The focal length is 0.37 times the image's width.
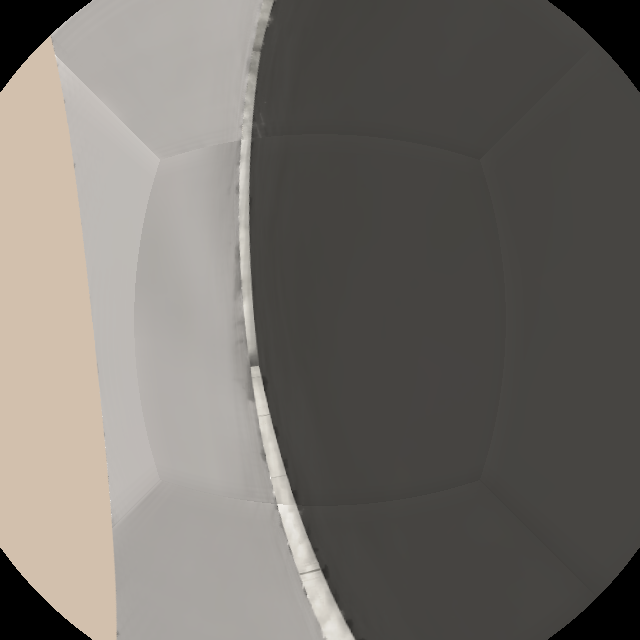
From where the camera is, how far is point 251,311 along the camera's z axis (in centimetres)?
188.8

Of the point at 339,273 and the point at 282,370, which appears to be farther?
the point at 282,370

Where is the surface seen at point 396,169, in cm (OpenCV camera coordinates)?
(3.5, -6.9, 9.0)

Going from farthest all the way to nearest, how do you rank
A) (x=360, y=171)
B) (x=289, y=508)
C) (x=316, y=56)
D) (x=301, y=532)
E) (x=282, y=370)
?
1. (x=289, y=508)
2. (x=301, y=532)
3. (x=282, y=370)
4. (x=316, y=56)
5. (x=360, y=171)

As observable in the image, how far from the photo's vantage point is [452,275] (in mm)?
73

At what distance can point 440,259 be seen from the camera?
77 mm

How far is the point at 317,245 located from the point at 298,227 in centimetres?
7.5

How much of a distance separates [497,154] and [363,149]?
0.291 feet

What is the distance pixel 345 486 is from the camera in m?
0.198

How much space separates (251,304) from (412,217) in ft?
6.179

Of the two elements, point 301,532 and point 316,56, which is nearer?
point 316,56

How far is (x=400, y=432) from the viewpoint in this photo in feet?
0.362

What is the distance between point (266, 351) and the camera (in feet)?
3.049

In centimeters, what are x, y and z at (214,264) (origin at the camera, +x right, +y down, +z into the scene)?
(-4.5, -2.4, 9.2)

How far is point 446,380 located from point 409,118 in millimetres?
112

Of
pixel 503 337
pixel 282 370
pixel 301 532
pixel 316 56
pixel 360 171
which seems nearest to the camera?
pixel 503 337

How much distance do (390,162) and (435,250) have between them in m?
0.052

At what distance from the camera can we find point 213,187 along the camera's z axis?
0.274ft

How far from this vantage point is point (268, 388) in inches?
44.63

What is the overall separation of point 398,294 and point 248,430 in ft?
0.537

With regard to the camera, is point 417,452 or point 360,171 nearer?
point 417,452

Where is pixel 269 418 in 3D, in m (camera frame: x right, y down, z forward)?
(-0.315, 0.614, 1.366)

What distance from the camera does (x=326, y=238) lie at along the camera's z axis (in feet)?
0.604
